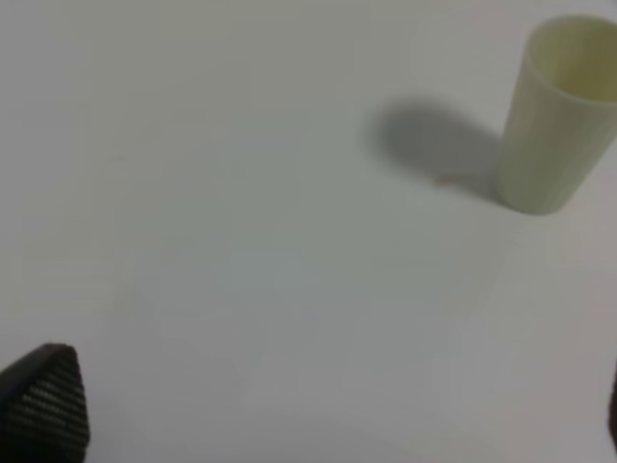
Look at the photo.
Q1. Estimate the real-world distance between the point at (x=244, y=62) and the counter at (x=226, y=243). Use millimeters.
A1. Approx. 171 mm

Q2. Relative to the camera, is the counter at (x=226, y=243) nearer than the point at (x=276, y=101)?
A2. Yes

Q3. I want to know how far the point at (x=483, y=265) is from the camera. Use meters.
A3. Approx. 0.386 m

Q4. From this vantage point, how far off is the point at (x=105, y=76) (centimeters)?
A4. Approx. 48.5 cm

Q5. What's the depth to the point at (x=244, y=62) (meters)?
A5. Approx. 0.497 m

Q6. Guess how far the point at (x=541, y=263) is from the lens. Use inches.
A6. Approx. 15.2 in

